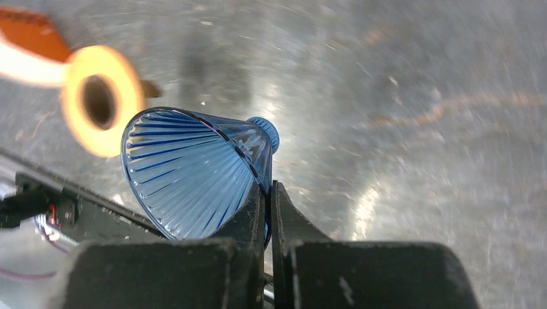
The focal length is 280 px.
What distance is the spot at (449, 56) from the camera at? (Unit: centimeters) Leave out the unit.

29.8

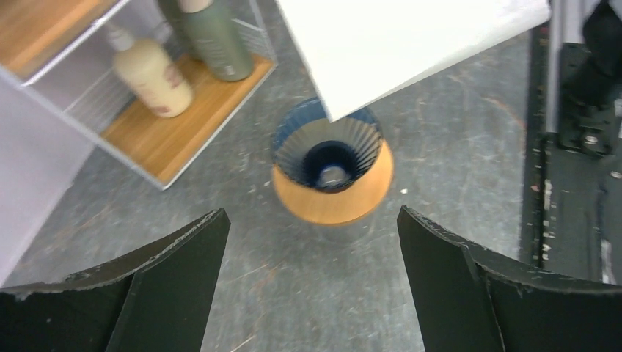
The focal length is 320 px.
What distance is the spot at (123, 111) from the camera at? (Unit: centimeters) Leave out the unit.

59.4

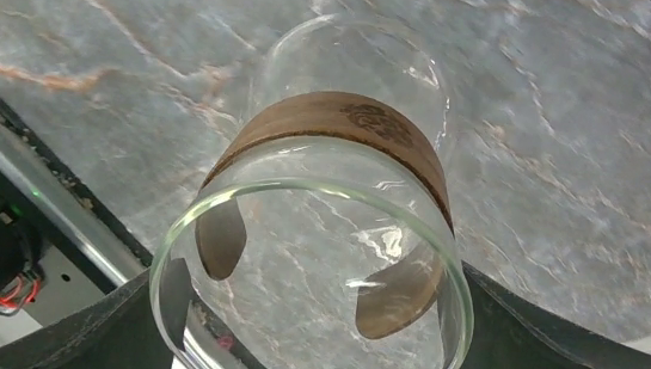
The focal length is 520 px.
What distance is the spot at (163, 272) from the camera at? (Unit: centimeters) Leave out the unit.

12.4

